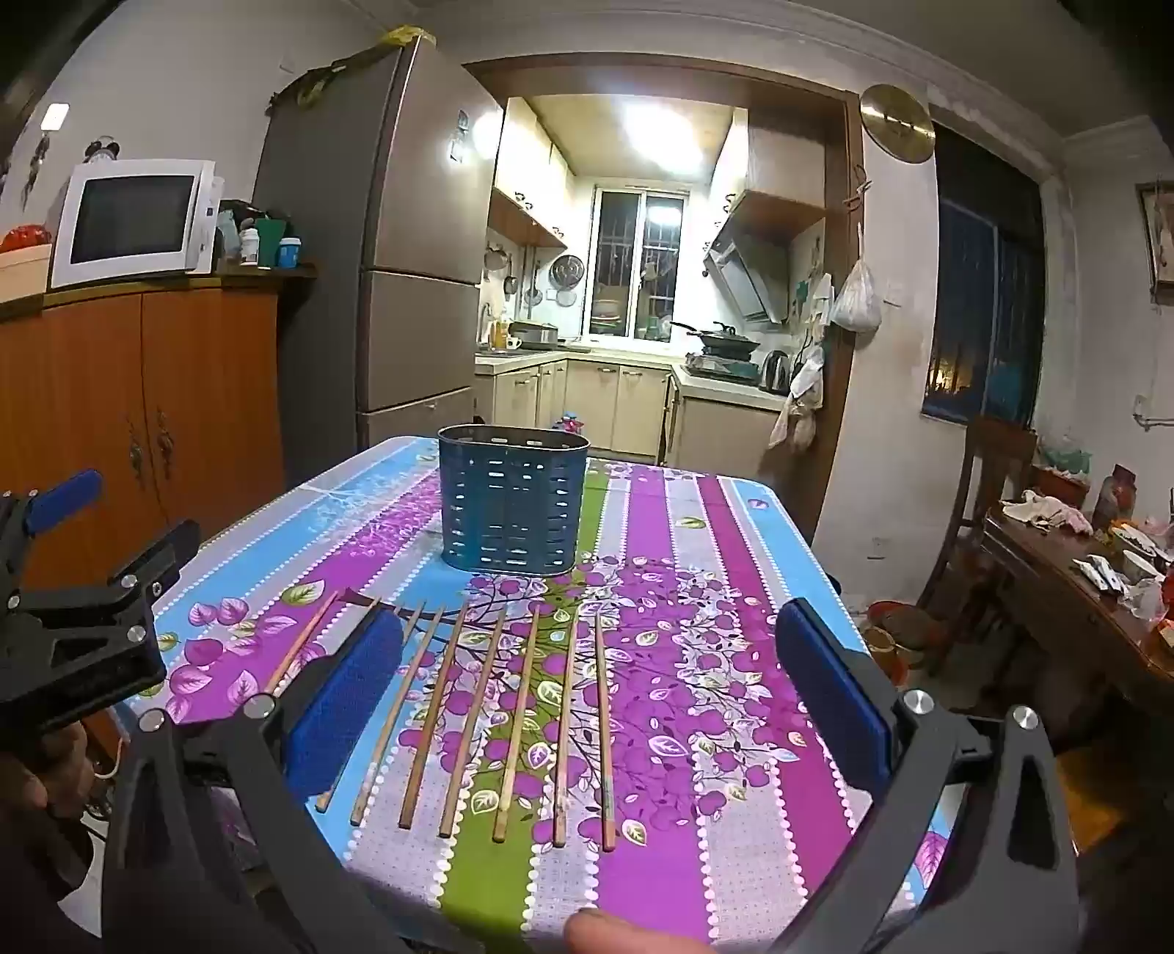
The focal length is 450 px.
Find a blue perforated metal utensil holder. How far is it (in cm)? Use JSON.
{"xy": [511, 485], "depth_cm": 43.6}
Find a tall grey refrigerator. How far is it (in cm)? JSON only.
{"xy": [381, 177], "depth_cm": 80.8}
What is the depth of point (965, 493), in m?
1.41
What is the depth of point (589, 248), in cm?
344.1
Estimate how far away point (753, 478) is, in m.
1.88
